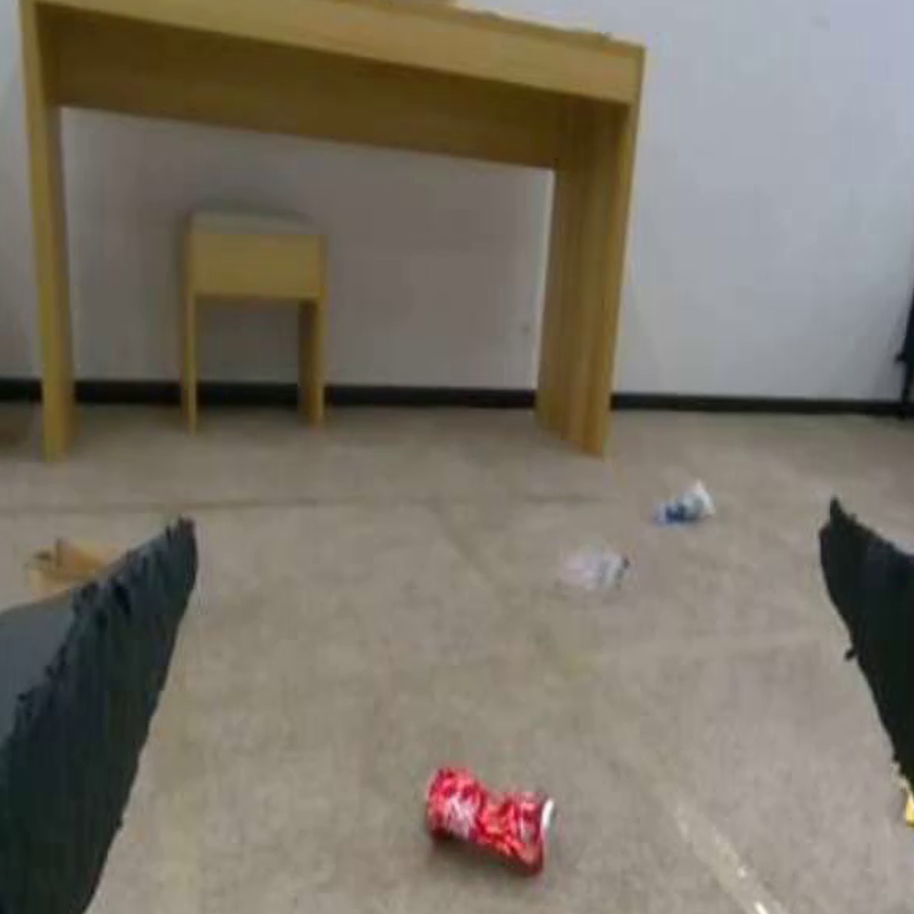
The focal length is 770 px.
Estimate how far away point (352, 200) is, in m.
2.210
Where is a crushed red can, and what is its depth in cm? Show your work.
Location: (499, 822)
Endpoints: (426, 798), (545, 836)
Size in the image = sqrt((545 - 426)^2 + (836 - 798)^2) = 125 px
Physical size: about 12.3 cm
Distance from the camera = focal length * physical size / size in the image = 770 * 12.3 / 125 = 75.8 cm
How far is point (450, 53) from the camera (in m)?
1.782
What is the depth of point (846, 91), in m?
2.672
